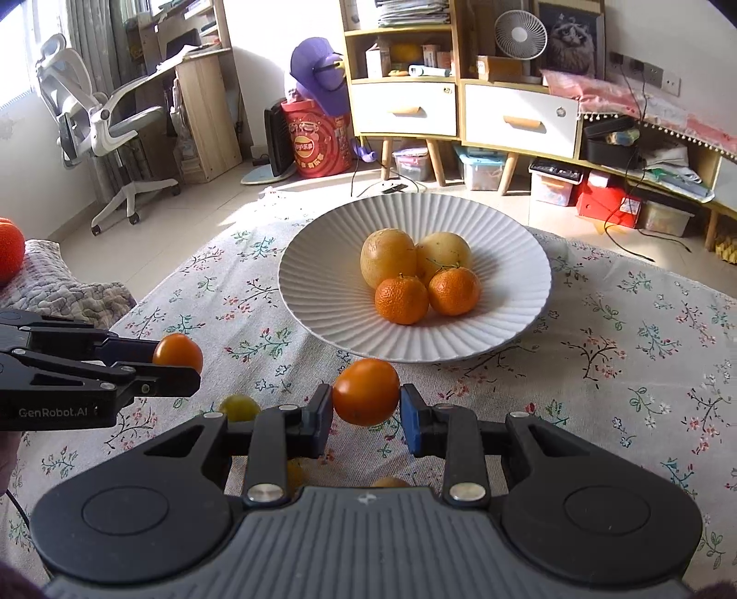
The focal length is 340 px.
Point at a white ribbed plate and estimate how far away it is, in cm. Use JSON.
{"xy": [323, 290], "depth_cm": 25.7}
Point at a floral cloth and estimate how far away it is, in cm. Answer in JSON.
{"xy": [625, 358], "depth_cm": 20.0}
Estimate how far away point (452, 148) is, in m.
1.105
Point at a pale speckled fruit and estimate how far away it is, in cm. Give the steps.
Pixel: (443, 248)
Edge pixels: (416, 265), (467, 244)
Size in the image = sqrt((467 - 416)^2 + (265 - 244)^2) = 55 px
True size: about 4.3 cm
Depth = focal length * true size / size in the image = 340 * 4.3 / 55 = 26.6 cm
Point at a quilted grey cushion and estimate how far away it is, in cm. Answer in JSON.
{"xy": [78, 298], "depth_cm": 29.9}
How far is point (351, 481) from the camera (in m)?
0.172
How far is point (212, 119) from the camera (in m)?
1.441
